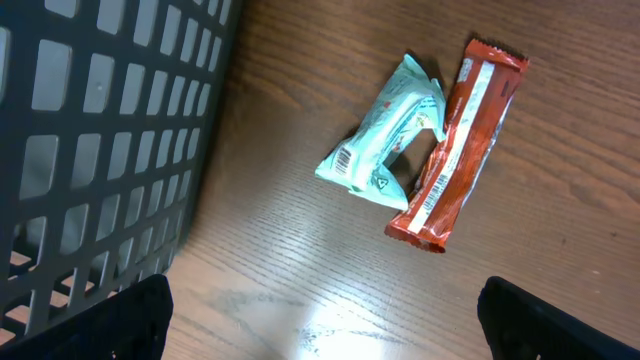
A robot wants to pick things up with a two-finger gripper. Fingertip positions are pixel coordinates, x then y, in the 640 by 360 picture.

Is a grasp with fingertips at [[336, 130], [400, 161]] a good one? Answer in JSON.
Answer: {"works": true}

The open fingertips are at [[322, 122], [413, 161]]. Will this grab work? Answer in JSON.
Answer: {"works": true}

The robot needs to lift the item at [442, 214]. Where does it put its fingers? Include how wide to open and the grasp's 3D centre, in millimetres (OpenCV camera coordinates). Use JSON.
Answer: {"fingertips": [[352, 118], [401, 150]], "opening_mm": 49, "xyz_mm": [44, -38, 271]}

